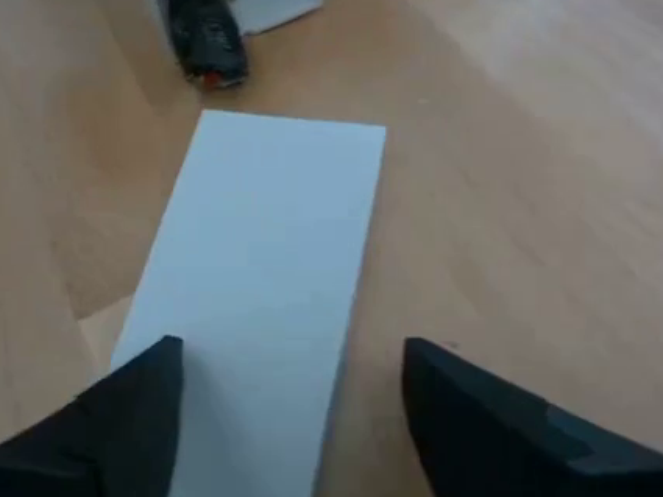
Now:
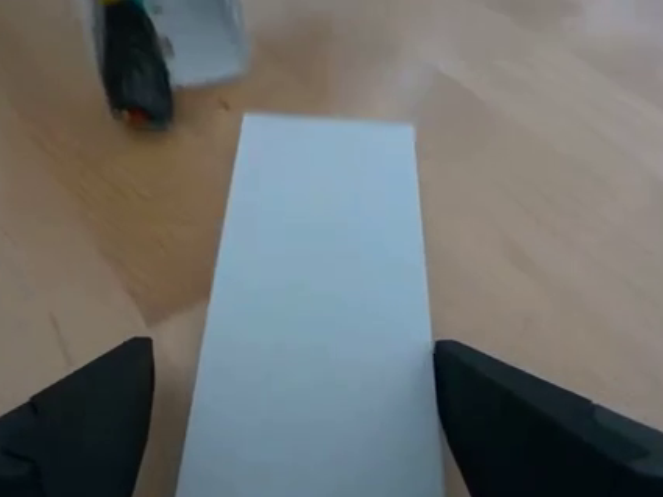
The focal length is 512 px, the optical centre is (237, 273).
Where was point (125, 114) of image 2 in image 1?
moved
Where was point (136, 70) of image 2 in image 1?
moved
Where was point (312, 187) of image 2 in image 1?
[219, 164]
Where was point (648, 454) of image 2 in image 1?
on the gripper
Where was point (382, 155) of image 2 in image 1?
[306, 124]
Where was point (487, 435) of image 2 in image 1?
on the gripper
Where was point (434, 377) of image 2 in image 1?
on the gripper
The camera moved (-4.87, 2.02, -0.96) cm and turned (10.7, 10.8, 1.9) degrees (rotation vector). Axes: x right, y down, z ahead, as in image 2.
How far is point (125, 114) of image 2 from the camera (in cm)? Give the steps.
Same point in image 1: it moved, so can't triangulate
Estimated depth ≈ 16.5 cm
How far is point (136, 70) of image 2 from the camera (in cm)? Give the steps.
Same point in image 1: it moved, so can't triangulate
Estimated depth ≈ 15.9 cm
